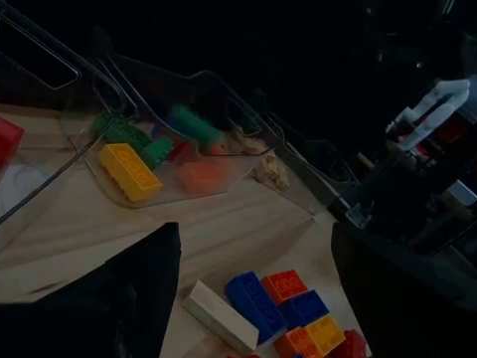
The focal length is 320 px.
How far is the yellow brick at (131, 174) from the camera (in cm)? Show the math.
Real size: about 7.2 cm
Opposite edges: (106, 144), (150, 197)
Apparent size = sqrt((150 - 106)^2 + (197 - 144)^2) = 69 px
Depth = focal length * real size / apparent size = 320 * 7.2 / 69 = 33.4 cm
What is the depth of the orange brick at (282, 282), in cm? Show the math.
Real size: about 3.0 cm
Opposite edges: (278, 273), (290, 297)
Apparent size = sqrt((290 - 278)^2 + (297 - 273)^2) = 27 px
Depth = focal length * real size / apparent size = 320 * 3.0 / 27 = 35.6 cm
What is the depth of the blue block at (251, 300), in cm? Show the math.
Real size: about 6.7 cm
Opposite edges: (235, 277), (274, 335)
Apparent size = sqrt((274 - 235)^2 + (335 - 277)^2) = 70 px
Depth = focal length * real size / apparent size = 320 * 6.7 / 70 = 30.6 cm
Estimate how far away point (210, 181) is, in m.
0.440
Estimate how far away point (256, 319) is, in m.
0.320
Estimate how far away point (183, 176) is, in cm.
38.3
